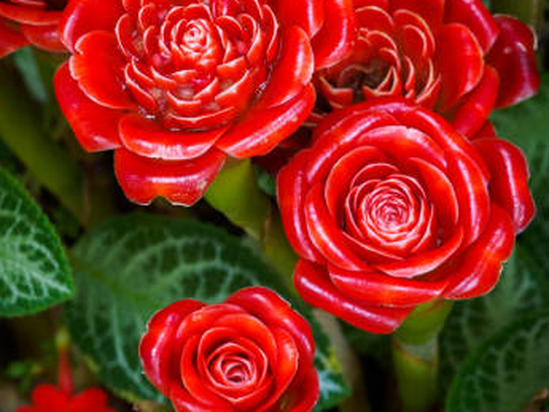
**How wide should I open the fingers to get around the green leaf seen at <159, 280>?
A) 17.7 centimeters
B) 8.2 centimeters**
B)

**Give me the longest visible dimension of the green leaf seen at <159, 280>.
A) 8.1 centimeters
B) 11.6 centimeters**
B)

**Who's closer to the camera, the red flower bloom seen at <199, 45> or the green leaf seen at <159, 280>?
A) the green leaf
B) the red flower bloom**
B)

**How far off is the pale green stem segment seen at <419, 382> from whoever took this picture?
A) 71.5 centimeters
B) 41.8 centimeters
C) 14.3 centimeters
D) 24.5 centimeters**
A)

